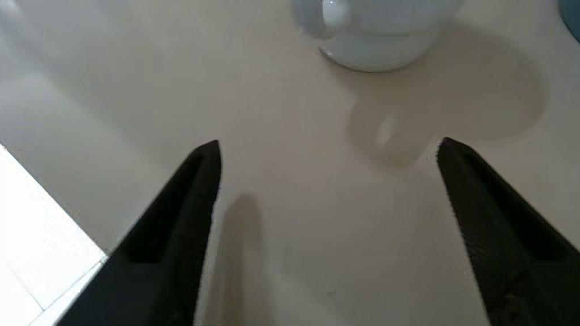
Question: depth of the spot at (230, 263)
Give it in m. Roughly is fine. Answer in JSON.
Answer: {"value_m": 0.13}

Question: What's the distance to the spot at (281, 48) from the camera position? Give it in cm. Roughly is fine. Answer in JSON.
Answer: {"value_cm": 20}

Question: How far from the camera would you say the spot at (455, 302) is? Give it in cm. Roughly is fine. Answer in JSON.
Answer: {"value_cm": 12}

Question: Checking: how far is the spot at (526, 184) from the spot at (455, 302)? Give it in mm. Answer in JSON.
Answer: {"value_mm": 57}

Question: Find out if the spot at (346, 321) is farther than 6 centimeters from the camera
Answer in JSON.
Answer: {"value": true}

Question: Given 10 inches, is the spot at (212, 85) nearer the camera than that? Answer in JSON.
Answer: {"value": true}

